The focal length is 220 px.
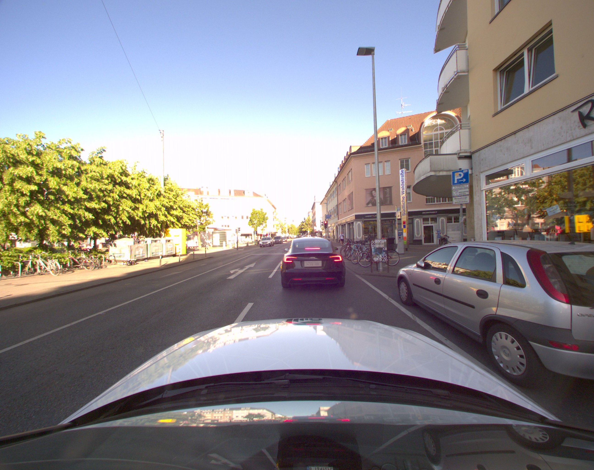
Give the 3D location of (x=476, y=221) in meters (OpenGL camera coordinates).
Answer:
(6.65, 0.46, -8.46)

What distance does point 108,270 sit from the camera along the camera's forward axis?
1173 centimetres

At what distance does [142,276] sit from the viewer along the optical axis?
10.3 m

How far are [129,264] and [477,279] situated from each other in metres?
17.0

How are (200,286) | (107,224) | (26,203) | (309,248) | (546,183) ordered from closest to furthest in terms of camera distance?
(309,248) < (200,286) < (26,203) < (546,183) < (107,224)

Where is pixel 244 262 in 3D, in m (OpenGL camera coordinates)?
(-3.40, -1.71, -13.31)

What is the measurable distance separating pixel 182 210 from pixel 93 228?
942 cm

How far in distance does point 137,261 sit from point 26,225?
5374 mm

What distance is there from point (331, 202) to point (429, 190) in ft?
118

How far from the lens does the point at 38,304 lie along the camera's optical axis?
19.7ft

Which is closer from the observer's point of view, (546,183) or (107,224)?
(546,183)

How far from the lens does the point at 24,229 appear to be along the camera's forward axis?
33.0ft

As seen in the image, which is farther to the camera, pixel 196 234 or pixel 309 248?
pixel 196 234

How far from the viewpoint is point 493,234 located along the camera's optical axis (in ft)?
26.6

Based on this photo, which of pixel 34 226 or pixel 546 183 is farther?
pixel 546 183

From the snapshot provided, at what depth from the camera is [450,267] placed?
329 cm

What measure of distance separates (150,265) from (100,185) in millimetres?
5152

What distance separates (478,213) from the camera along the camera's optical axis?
8.35m

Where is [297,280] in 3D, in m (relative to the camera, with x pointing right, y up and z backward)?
(-0.10, -1.19, -5.76)

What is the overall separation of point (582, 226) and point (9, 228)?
20107mm

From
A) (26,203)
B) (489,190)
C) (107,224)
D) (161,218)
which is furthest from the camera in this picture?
(161,218)

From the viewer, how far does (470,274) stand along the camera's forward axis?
293 centimetres

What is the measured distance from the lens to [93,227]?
12767 mm
